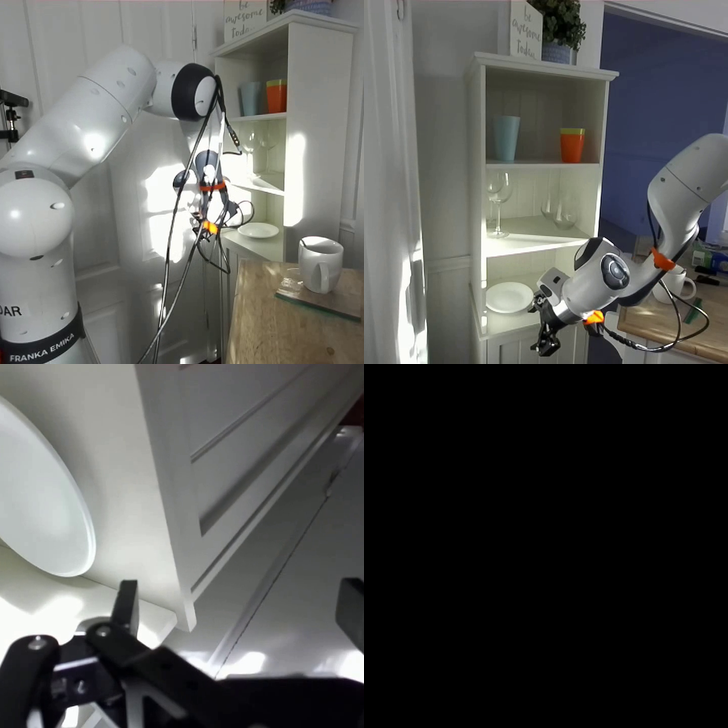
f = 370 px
(1) Give me the range from the camera to the point at (x=66, y=456). Give it in centimetres. Use a full sentence.
Solution: The camera's distance to the point at (x=66, y=456) comes out to 26.0 centimeters.
(2) distance the point at (x=214, y=441) and the point at (x=66, y=456)
Give it in centimetres. Use a full sentence.
Solution: From the point at (x=214, y=441) to the point at (x=66, y=456) it is 12.8 centimeters.
(3) I want to know how far the point at (x=118, y=533) is from the camera. Give it in centimetres. Use a full sentence.
Solution: In camera coordinates, the point at (x=118, y=533) has a depth of 28.5 centimeters.
(4) Would you say the point at (x=214, y=441) or the point at (x=61, y=384) is farther from the camera? Use a full sentence.
Solution: Between the point at (x=214, y=441) and the point at (x=61, y=384), the one lying at greater depth is the point at (x=214, y=441).
(5) Please report how much more distance separates the camera from the point at (x=344, y=464) than from the point at (x=164, y=472). Give it in centimetres. Use a full sentence.
Solution: Along the depth axis, the point at (x=344, y=464) lies beyond the point at (x=164, y=472) by 68.8 centimeters.
